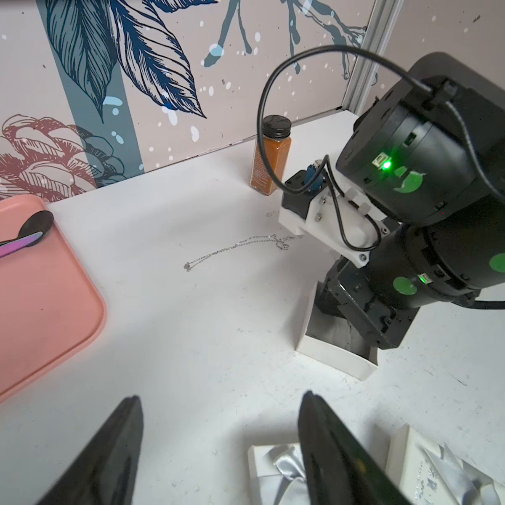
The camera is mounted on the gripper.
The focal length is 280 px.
Aiming the end effector at the amber jar at column 276, row 123 requires, in the camera image, a move up.
Only counting the approach direction, the amber jar at column 276, row 123 is forward of the fingertip plane by 0.371 m.
To center on the amber jar at column 276, row 123, the arm must translate right.
